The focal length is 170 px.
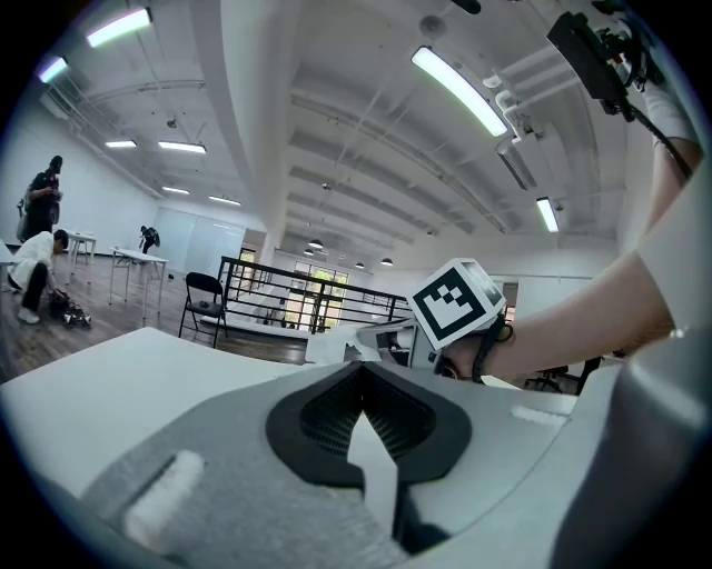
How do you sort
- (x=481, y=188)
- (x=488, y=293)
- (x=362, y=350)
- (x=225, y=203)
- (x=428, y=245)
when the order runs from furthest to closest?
1. (x=428, y=245)
2. (x=225, y=203)
3. (x=481, y=188)
4. (x=362, y=350)
5. (x=488, y=293)

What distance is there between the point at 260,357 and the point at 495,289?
2097mm

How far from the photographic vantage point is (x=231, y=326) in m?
2.019

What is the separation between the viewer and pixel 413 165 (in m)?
2.876

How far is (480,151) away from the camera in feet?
6.246

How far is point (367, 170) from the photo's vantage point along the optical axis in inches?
124.63

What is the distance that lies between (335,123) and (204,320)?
12.051 feet

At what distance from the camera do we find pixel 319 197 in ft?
16.188

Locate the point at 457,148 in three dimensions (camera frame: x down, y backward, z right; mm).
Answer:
(-2089, -2026, 1579)

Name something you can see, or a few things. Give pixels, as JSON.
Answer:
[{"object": "peaked white wipe", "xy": [333, 347]}]

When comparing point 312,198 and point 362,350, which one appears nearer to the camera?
point 362,350

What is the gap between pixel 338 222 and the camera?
5871 mm

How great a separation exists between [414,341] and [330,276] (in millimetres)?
6028

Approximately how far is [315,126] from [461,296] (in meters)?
3.593

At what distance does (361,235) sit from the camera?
6150 mm

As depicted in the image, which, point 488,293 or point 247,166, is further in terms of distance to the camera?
point 247,166

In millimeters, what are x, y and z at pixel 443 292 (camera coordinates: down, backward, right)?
(13, -151, 82)

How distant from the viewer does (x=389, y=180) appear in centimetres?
336.4
